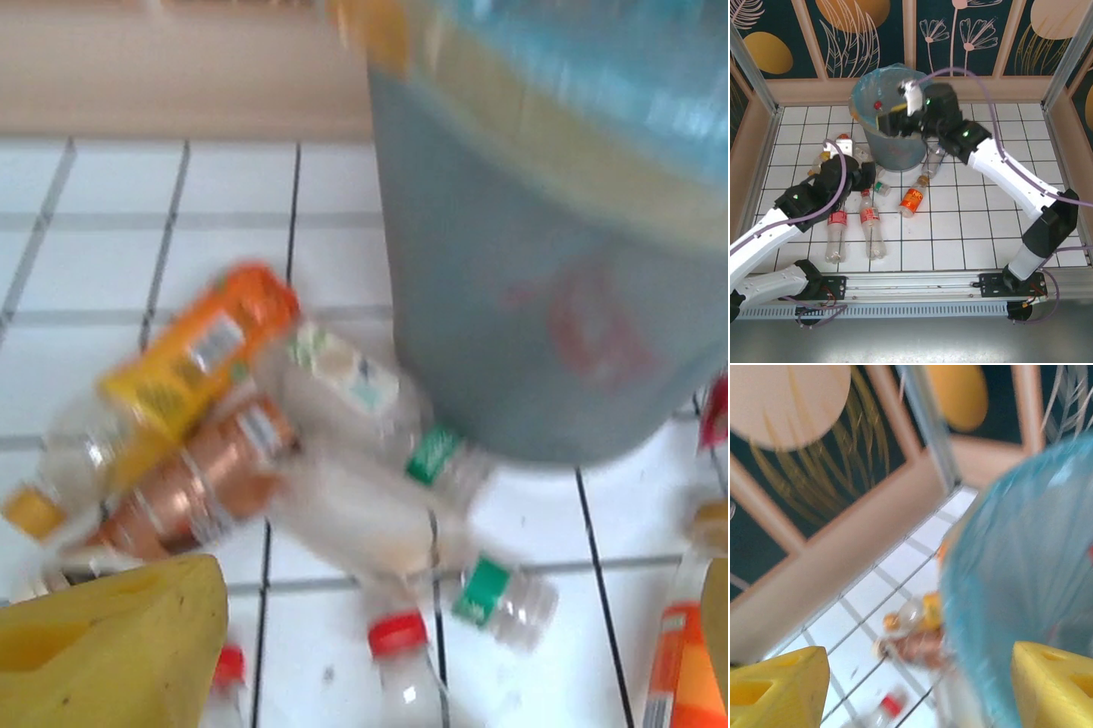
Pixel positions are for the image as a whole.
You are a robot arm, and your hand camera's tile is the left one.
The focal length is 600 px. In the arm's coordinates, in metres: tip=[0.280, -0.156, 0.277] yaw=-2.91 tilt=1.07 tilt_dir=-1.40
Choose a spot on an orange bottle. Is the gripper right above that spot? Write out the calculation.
Orange bottle: at (201, 358)
Spot straight below the gripper: (400, 718)
Error right in the picture ≈ -0.133 m
Error up in the picture ≈ 0.184 m
Picture right, in the arm's axes = (cos(yaw), sin(yaw)) = (cos(-2.91), sin(-2.91)) = (-0.973, -0.230)
Picture up, in the arm's axes = (-sin(yaw), cos(yaw)) = (0.230, -0.973)
Move = error right × picture right + error up × picture up = -0.133 × (-0.973, -0.230) + 0.184 × (0.230, -0.973) = (0.172, -0.148) m
Goal = tip + move = (0.280, -0.156) + (0.172, -0.148) = (0.452, -0.304) m
Length of the move = √(0.172² + (-0.148)²) = 0.227 m
Lined up (within 0.02 m)? 0.227 ≥ 0.02, so no
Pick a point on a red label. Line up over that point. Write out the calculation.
Red label: at (716, 410)
Spot straight below the gripper: (400, 718)
Error right in the picture ≈ 0.194 m
Error up in the picture ≈ 0.174 m
Picture right, in the arm's axes = (cos(yaw), sin(yaw)) = (cos(-2.91), sin(-2.91)) = (-0.973, -0.230)
Picture up, in the arm's axes = (-sin(yaw), cos(yaw)) = (0.230, -0.973)
Move = error right × picture right + error up × picture up = 0.194 × (-0.973, -0.230) + 0.174 × (0.230, -0.973) = (-0.149, -0.214) m
Goal = tip + move = (0.280, -0.156) + (-0.149, -0.214) = (0.131, -0.370) m
Length of the move = √((-0.149)² + (-0.214)²) = 0.261 m
Lined up already (within 0.02 m)? 0.261 ≥ 0.02, so no
